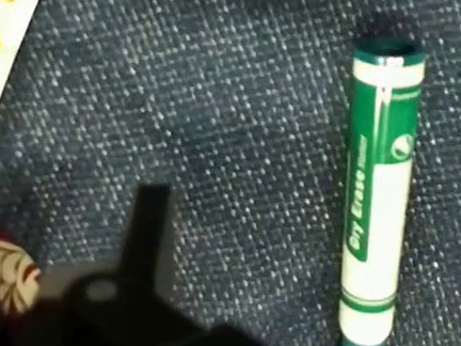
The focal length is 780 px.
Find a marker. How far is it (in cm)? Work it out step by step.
Pixel: (385, 60)
Edge pixels: (345, 214), (405, 218)
Size in pixels = √((405 - 345)² + (218 - 214)²) = 60 px
Actual size ≈ 1.7 cm
Depth = focal length × actual size / size in pixels = 780 × 1.7 / 60 = 22.1 cm
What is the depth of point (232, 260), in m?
0.250
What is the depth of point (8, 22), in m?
0.220
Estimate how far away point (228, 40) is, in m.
0.223
